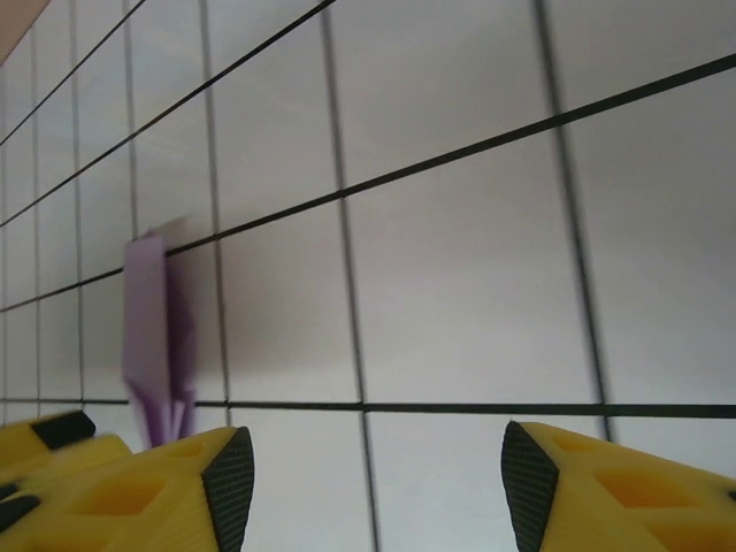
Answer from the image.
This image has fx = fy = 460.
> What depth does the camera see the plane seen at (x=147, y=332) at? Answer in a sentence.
The range from the camera to the plane seen at (x=147, y=332) is 0.319 m.
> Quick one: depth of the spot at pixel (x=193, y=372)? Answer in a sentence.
The distance between the lens and the spot at pixel (x=193, y=372) is 0.285 m.
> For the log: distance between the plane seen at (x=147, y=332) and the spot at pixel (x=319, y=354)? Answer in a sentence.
The vector from the plane seen at (x=147, y=332) to the spot at pixel (x=319, y=354) has a length of 0.163 m.
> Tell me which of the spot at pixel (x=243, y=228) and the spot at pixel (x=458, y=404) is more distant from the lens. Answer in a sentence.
Between the spot at pixel (x=243, y=228) and the spot at pixel (x=458, y=404), the object deeper in the scene is the spot at pixel (x=243, y=228).
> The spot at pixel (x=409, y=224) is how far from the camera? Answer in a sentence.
The spot at pixel (x=409, y=224) has a depth from the camera of 0.195 m.
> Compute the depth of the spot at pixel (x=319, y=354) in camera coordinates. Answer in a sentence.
The depth of the spot at pixel (x=319, y=354) is 0.223 m.
